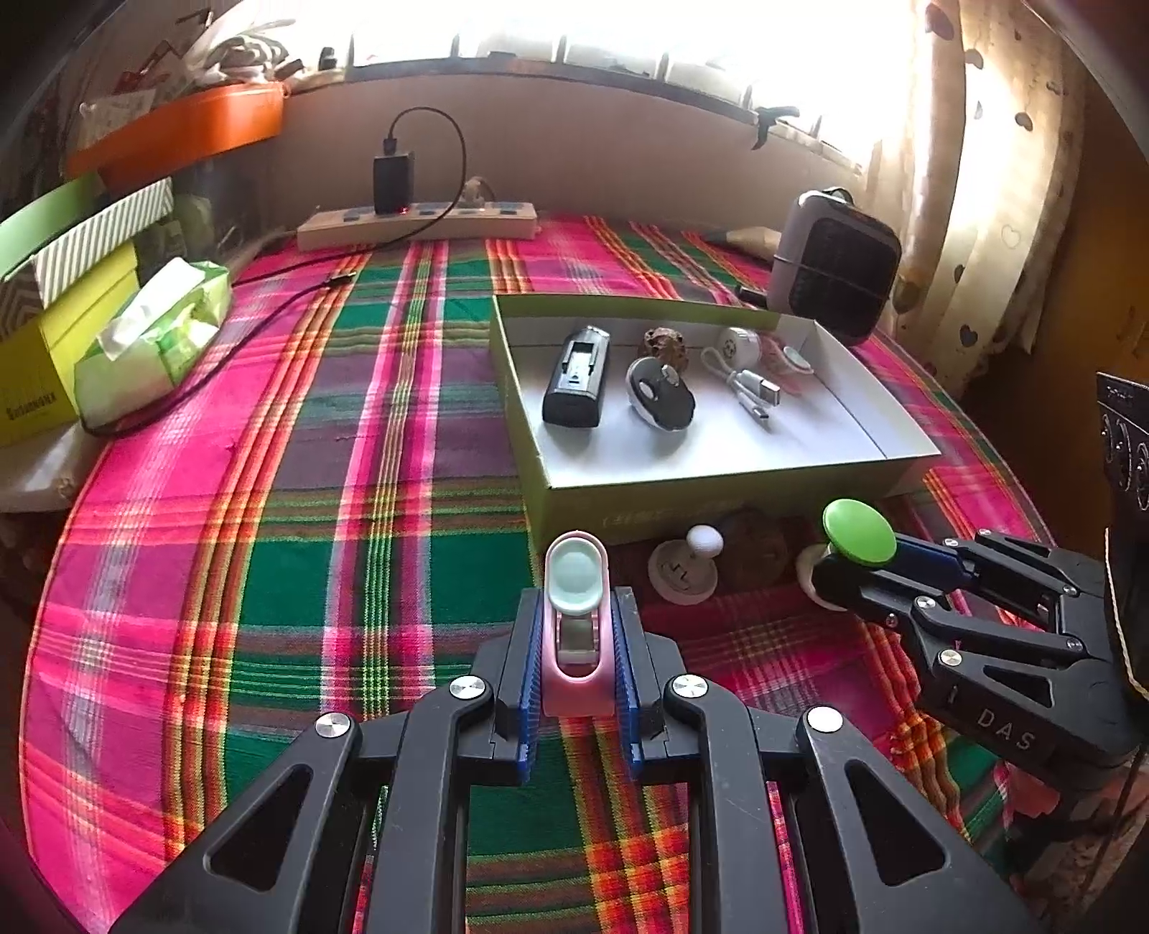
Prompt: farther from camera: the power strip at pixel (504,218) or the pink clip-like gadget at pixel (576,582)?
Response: The power strip, it's more distant.

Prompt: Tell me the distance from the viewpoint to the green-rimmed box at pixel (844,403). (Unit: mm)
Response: That's 273 mm.

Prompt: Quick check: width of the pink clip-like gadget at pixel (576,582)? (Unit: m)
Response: Somewhere near 0.017 m.

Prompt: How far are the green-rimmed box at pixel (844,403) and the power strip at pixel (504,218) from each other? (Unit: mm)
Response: Around 353 mm, point to point.

